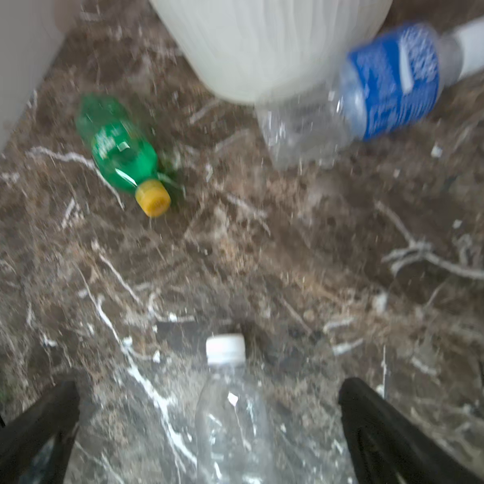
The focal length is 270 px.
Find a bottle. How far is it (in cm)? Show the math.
Pixel: (234, 457)
Endpoints: (196, 411), (266, 408)
Size in pixels = √((266 - 196)² + (411 - 408)²) = 70 px
True size ≈ 6.3 cm
Distance from the camera = focal length × true size / size in pixels = 270 × 6.3 / 70 = 24.3 cm
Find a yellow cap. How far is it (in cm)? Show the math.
Pixel: (151, 195)
Endpoints: (143, 183), (163, 213)
Size in pixels = √((163 - 143)² + (213 - 183)²) = 36 px
True size ≈ 3.4 cm
Distance from the camera = focal length × true size / size in pixels = 270 × 3.4 / 36 = 25.5 cm
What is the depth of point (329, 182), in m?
0.243
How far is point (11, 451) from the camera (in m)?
0.066
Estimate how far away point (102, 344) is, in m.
0.299
